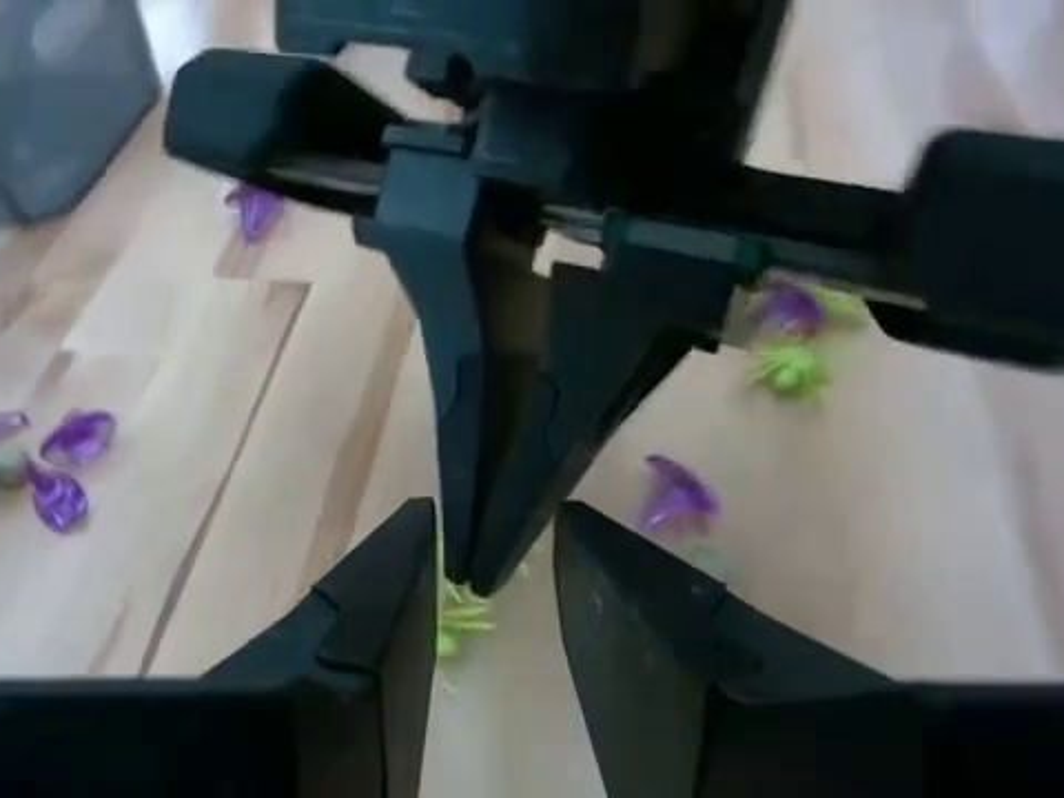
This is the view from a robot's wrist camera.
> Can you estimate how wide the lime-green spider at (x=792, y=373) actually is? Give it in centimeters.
2.2 cm
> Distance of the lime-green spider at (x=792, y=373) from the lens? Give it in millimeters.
221 mm
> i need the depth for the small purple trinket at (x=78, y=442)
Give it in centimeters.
23.4 cm
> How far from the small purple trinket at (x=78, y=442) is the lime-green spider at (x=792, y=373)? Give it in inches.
9.0 in
